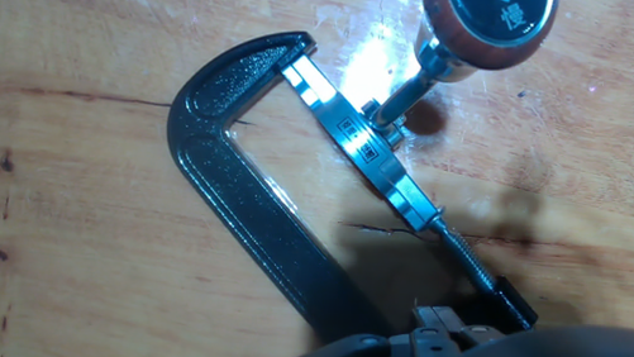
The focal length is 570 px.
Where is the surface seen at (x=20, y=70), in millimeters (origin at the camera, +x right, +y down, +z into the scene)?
(-230, -84, 457)

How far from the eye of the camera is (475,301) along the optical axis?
432 mm

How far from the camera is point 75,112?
45.4 cm

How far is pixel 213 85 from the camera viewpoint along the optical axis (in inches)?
16.66

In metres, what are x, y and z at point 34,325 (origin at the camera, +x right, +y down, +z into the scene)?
(-0.227, 0.119, 0.468)

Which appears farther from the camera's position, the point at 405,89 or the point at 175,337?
the point at 175,337

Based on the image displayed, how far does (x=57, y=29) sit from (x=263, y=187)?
20.2 centimetres

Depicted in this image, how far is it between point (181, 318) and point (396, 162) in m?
0.220

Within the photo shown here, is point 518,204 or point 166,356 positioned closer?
point 518,204

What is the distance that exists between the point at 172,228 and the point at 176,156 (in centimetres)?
6.1

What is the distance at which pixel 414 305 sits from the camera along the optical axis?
0.437 meters

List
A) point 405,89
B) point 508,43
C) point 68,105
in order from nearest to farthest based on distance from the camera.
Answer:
point 508,43 → point 405,89 → point 68,105

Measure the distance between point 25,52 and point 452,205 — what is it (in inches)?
13.76

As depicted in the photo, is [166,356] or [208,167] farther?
[166,356]

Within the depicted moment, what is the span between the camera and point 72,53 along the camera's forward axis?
452 mm

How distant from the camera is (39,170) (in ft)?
1.508

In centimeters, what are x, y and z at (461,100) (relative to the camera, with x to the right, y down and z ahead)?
(10.7, -5.8, 42.4)

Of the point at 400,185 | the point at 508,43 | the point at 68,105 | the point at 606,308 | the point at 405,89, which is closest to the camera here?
the point at 508,43

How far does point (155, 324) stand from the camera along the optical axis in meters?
0.458

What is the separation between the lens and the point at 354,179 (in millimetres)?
436

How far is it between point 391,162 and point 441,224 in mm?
87

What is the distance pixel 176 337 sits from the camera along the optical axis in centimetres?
45.7

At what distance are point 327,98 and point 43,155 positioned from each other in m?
0.234
